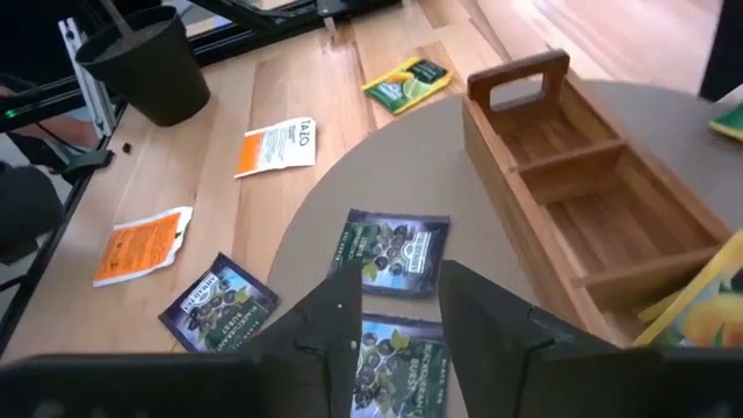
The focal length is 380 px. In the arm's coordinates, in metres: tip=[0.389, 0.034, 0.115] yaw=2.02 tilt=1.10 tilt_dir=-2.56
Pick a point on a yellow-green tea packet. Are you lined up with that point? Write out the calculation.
Yellow-green tea packet: pixel (419, 77)
Going straight down, the gripper lands at: (448, 393)
Gap right in the picture: about 0.012 m (measured parallel to the ground, though from here the point appears left of the landing spot)
Gap up in the picture: about 0.294 m
Picture right, in the arm's axes = (cos(yaw), sin(yaw)) = (cos(2.02), sin(2.02)) = (-0.434, 0.901)
Picture up, in the arm's axes = (-sin(yaw), cos(yaw)) = (-0.901, -0.434)
Move = gap right * picture right + gap up * picture up = 0.012 * (-0.434, 0.901) + 0.294 * (-0.901, -0.434) = (-0.270, -0.117) m
New position = tip + move = (0.389, 0.034) + (-0.270, -0.117) = (0.119, -0.083) m
Length of the move = sqrt((-0.270)^2 + (-0.117)^2) = 0.294 m
Lined up (within 0.02 m)? 0.294 >= 0.02, so no
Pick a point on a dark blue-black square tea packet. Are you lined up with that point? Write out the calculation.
Dark blue-black square tea packet: pixel (396, 242)
Going straight down, the gripper lands at: (448, 393)
Gap right in the picture: about -0.022 m
Gap up in the picture: about 0.099 m
Picture right, in the arm's axes = (cos(yaw), sin(yaw)) = (cos(2.02), sin(2.02)) = (-0.434, 0.901)
Picture up, in the arm's axes = (-sin(yaw), cos(yaw)) = (-0.901, -0.434)
Move = gap right * picture right + gap up * picture up = -0.022 * (-0.434, 0.901) + 0.099 * (-0.901, -0.434) = (-0.080, -0.063) m
New position = tip + move = (0.389, 0.034) + (-0.080, -0.063) = (0.309, -0.029) m
Length of the move = sqrt((-0.080)^2 + (-0.063)^2) = 0.102 m
Lined up (within 0.02 m)? 0.102 >= 0.02, so no
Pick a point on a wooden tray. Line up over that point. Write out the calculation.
Wooden tray: pixel (615, 233)
Going straight down, the gripper lands at: (448, 393)
Gap right in the picture: about 0.112 m
Gap up in the picture: about 0.081 m
Picture right, in the arm's axes = (cos(yaw), sin(yaw)) = (cos(2.02), sin(2.02)) = (-0.434, 0.901)
Picture up, in the arm's axes = (-sin(yaw), cos(yaw)) = (-0.901, -0.434)
Move = gap right * picture right + gap up * picture up = 0.112 * (-0.434, 0.901) + 0.081 * (-0.901, -0.434) = (-0.122, 0.066) m
New position = tip + move = (0.389, 0.034) + (-0.122, 0.066) = (0.267, 0.100) m
Length of the move = sqrt((-0.122)^2 + 0.066^2) = 0.139 m
Lined up already (within 0.02 m)? 0.139 >= 0.02, so no
